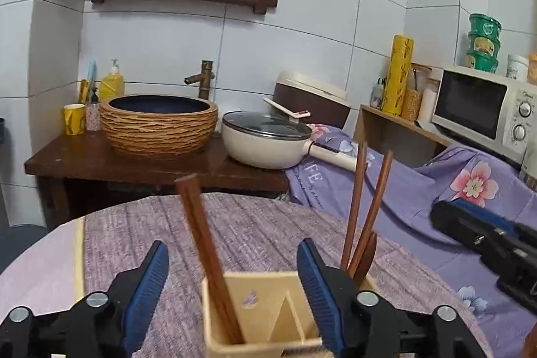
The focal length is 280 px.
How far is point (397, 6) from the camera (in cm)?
106.3
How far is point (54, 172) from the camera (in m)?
0.692
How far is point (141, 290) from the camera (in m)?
0.085
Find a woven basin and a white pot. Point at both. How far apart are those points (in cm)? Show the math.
Woven basin: pixel (158, 129), depth ≈ 72.9 cm
White pot: pixel (267, 142), depth ≈ 77.2 cm
Offset in the image plane ≈ 29.3 cm
Depth offset = 77.2 - 72.9 = 4.3 cm
Straight-line distance = sqrt(offset in the image plane^2 + depth offset^2) = sqrt(29.3^2 + 4.3^2) = 29.6 cm
